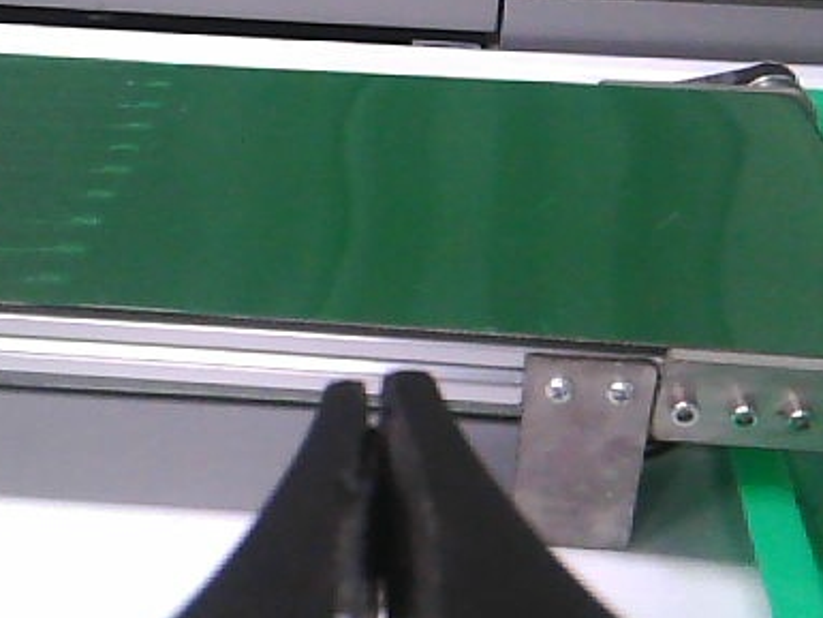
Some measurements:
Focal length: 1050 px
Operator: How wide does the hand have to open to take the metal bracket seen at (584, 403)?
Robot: 3.2 cm
